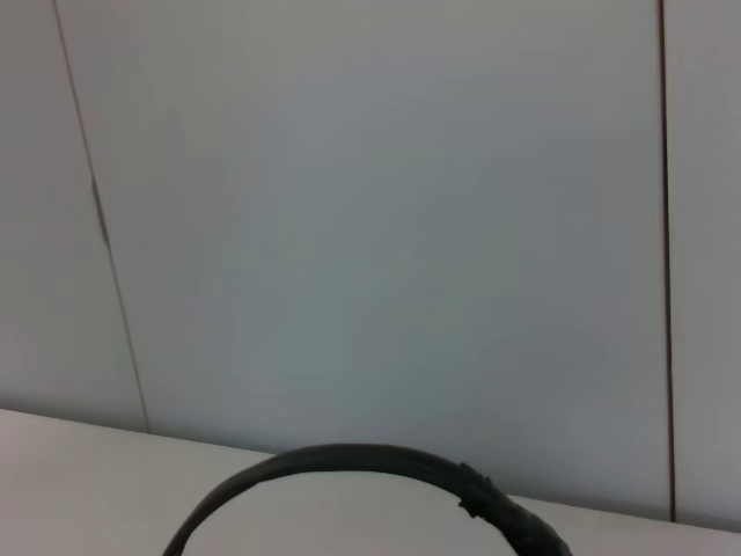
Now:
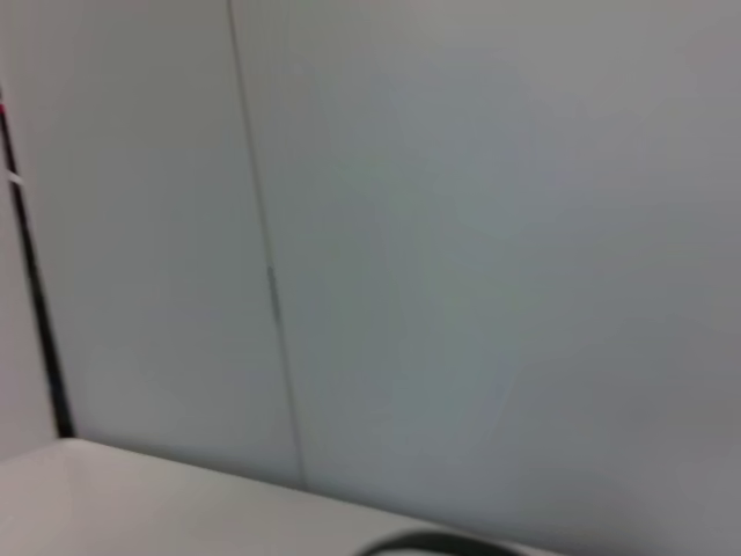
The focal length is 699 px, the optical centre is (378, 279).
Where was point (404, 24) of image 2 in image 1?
out of view
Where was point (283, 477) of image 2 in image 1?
[128, 421]
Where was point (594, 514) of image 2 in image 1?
[458, 438]
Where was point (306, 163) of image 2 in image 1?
[126, 55]
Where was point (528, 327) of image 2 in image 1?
[386, 241]
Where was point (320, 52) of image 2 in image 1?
out of view
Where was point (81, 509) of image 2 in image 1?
out of view
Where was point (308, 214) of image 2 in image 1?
[133, 118]
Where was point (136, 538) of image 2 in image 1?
out of view
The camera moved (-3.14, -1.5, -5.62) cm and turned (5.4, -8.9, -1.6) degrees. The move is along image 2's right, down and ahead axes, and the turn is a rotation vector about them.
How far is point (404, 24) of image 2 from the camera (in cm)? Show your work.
In image 1: out of view, so can't triangulate
Depth by eye ≈ 48.9 cm
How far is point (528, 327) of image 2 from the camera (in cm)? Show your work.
In image 1: (386, 241)
Lens distortion: small
With the camera's turn undone = (386, 241) rotated by (-5.4, 8.9, 1.6) degrees = (496, 309)
Parallax in x = 496 - 528 = -32 px
Pixels from centre = 496 - 378 = 118 px
Depth = (focal length · move right - pixels from centre · move ahead) / parallax = (699 · (-3.14) - 118 · (-5.62)) / (-32) = (-2194.86 - (-663.16)) / (-32) = -1531.7 / (-32) = 47.9 cm
